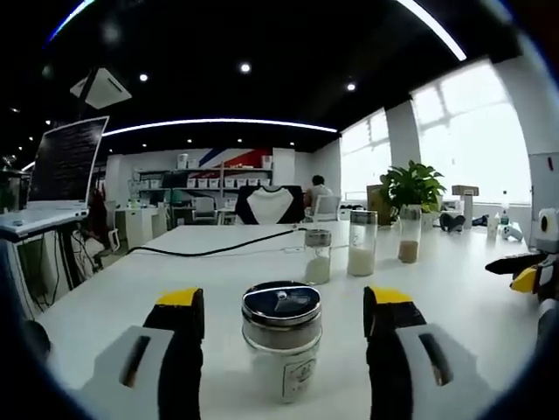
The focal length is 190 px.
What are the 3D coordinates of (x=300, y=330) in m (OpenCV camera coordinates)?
(0.007, 0.057, 0.072)

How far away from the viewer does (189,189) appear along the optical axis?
4620 mm

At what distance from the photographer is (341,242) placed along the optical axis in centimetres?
59.6

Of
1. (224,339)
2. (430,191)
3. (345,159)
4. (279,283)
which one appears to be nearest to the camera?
(279,283)

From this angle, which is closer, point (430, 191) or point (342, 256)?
point (342, 256)

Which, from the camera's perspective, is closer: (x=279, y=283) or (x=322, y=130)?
(x=279, y=283)

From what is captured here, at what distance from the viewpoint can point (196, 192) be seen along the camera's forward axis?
15.436ft

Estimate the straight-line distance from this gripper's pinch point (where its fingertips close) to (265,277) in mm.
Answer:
214

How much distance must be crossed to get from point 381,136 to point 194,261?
11.601 feet

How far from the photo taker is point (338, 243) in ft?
1.921

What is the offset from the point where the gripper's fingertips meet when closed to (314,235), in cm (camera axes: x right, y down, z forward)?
(4.8, -0.7, 16.7)

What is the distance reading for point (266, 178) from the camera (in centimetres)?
513.0

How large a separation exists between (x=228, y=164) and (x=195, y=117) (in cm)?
175.5

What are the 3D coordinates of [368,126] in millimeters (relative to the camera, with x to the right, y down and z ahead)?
(1691, -1685, 3229)

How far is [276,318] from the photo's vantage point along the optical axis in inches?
2.83

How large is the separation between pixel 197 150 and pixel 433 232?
563.0cm

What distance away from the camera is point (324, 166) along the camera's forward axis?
5.106 meters

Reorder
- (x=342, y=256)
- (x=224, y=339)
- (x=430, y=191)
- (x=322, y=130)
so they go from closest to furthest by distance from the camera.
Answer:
(x=224, y=339) < (x=342, y=256) < (x=430, y=191) < (x=322, y=130)

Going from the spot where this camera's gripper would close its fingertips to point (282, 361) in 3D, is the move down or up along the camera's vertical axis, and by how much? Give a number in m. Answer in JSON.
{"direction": "down", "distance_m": 0.028}

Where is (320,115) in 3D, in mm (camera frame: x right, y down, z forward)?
(814, -2137, 3806)

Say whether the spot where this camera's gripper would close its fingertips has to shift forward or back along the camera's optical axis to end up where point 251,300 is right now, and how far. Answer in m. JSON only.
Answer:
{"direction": "back", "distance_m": 0.037}

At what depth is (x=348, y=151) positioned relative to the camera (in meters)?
3.977

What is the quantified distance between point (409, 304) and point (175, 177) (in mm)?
3893

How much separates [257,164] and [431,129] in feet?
14.406

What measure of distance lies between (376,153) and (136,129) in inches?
226.19

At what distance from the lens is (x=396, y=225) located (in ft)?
3.196
